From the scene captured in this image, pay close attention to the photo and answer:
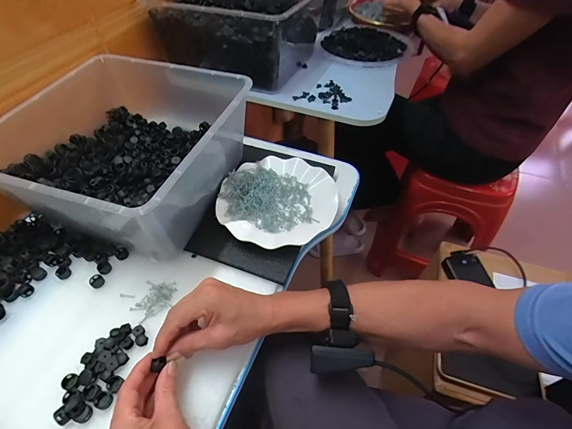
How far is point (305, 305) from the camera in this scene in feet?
1.243

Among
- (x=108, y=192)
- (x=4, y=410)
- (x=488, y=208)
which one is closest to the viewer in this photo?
(x=4, y=410)

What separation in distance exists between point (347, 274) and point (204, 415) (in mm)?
877

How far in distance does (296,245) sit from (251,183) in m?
0.141

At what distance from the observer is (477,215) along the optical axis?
877 millimetres

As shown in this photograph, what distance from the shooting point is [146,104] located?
25.45 inches

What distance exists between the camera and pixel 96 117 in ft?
1.979

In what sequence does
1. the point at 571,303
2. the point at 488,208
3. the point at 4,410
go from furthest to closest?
the point at 488,208 → the point at 4,410 → the point at 571,303

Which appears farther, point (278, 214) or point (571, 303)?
point (278, 214)

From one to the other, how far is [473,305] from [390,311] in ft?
0.280

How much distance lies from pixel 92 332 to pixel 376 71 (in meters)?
0.736

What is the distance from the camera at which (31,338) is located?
40.7 centimetres

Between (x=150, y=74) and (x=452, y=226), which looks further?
(x=452, y=226)

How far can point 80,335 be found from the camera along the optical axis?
410mm

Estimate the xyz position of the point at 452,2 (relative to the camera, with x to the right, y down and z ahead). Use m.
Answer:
(0.434, -0.552, 0.848)

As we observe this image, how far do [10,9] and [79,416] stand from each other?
525 mm

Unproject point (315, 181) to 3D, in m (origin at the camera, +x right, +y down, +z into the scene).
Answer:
(0.049, -0.056, 0.546)

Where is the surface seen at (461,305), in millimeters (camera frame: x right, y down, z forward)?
(190, 99, 354)

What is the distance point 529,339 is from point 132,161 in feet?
1.953

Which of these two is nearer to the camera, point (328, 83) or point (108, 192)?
point (108, 192)

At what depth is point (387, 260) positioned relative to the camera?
3.597 ft

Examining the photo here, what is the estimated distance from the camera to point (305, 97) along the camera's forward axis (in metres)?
0.651

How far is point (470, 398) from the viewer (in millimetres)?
538
